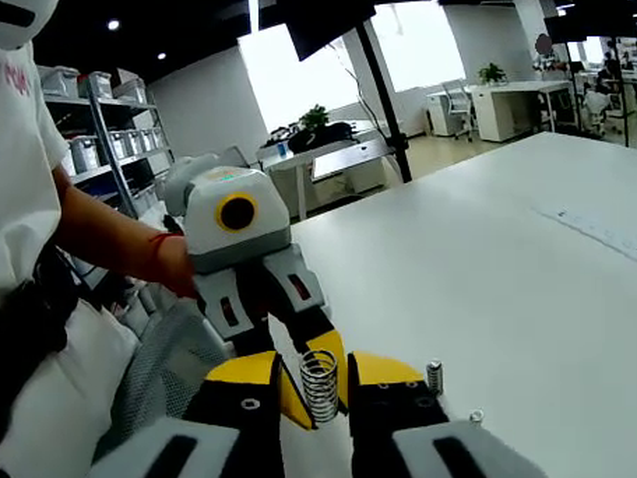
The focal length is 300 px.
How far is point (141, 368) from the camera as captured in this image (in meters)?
0.25

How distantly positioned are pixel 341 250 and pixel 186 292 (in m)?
0.41

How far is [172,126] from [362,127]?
331.8 cm

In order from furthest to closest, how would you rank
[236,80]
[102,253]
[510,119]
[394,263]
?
[236,80]
[510,119]
[394,263]
[102,253]

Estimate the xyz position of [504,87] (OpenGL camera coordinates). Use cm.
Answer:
(233.7, 183.2, -278.2)

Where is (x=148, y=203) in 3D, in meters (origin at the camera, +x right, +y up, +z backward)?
(-1.457, 0.284, -2.232)

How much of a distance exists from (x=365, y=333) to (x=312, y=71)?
4.58 meters

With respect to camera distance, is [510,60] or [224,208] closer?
[224,208]

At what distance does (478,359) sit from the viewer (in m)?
0.29

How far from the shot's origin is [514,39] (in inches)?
157.45

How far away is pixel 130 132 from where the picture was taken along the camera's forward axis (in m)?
2.14

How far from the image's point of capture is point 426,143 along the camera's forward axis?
4350 mm

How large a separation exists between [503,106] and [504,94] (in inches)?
7.03

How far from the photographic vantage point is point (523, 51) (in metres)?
4.09

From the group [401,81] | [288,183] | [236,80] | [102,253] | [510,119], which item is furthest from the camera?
[401,81]

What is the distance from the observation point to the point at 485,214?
21.89 inches

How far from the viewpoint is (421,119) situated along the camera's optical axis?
4.66 m

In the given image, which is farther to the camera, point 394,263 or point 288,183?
point 288,183

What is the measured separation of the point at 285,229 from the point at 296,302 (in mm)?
55

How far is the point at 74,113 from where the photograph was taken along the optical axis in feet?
4.97

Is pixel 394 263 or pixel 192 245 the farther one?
pixel 394 263

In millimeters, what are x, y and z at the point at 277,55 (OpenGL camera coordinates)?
(-640, 2835, -3921)

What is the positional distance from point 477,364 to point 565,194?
1.599ft
